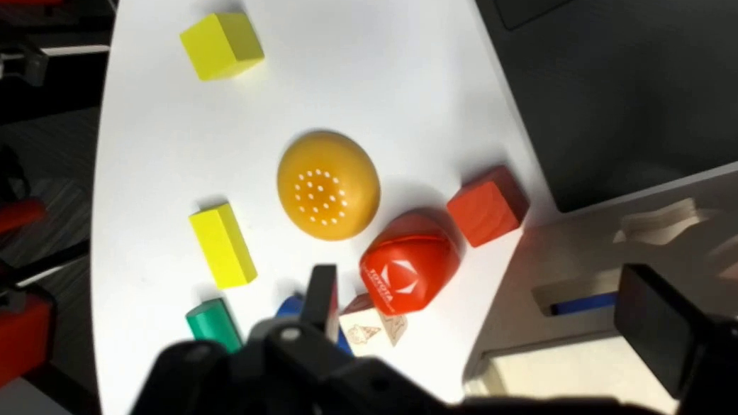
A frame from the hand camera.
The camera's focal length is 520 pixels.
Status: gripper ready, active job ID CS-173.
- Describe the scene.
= A white table holds several colourful blocks, a rounded orange object with white dots and a red object with a Toyota logo. Black gripper parts are visible at the bottom and right, and a dark surface is at the upper right.
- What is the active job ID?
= CS-173
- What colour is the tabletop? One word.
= White
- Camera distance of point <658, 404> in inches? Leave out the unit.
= 6.0
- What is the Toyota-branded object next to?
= It is next to a red block.
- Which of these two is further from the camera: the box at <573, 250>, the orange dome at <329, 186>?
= orange dome
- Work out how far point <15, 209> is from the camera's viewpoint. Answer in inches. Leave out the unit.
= 19.1
